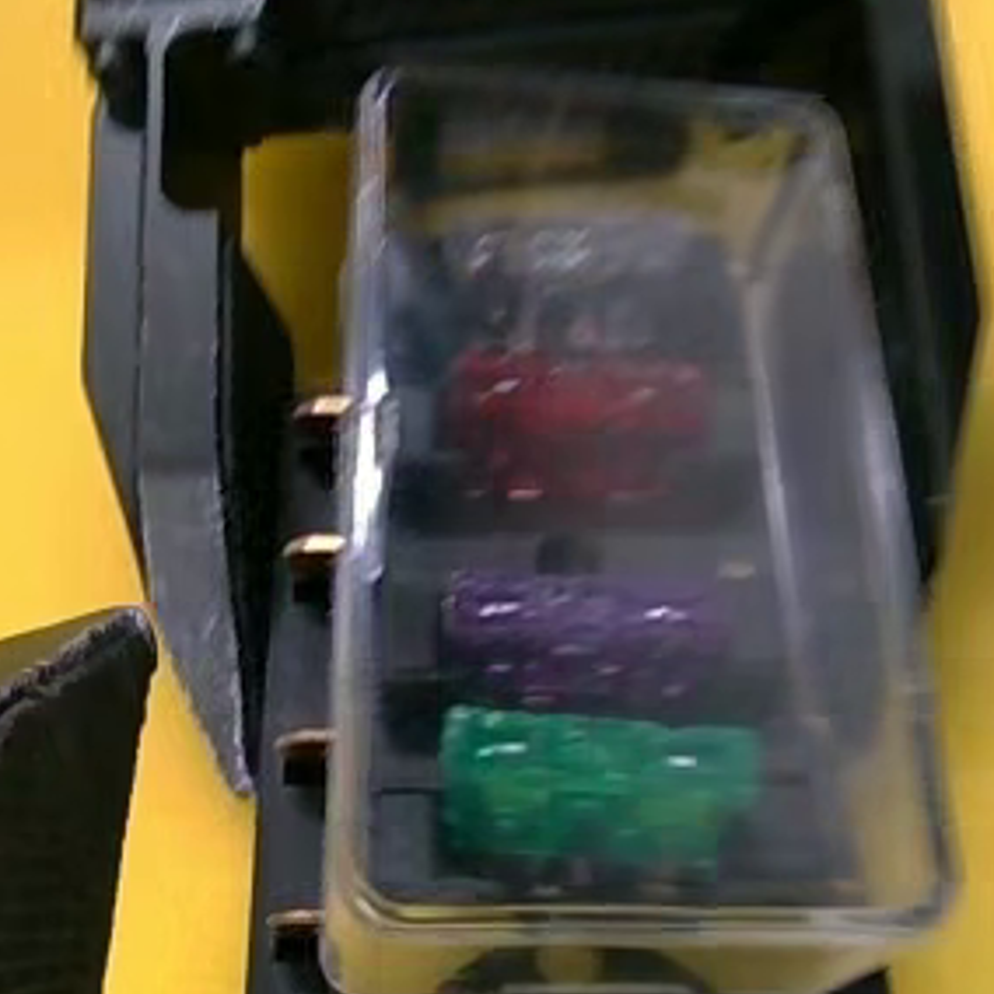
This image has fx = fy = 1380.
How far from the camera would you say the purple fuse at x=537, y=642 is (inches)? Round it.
4
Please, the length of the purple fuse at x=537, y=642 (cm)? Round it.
2
